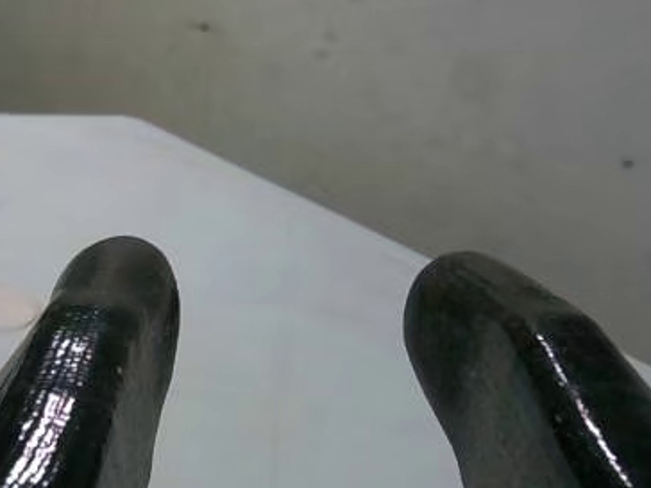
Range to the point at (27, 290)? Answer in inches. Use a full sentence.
The z-distance from the camera to the point at (27, 290) is 16.7 inches.
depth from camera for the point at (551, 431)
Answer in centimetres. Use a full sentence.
The point at (551, 431) is at a depth of 6.9 centimetres.
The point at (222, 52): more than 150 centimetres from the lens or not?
nope
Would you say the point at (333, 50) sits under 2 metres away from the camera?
yep
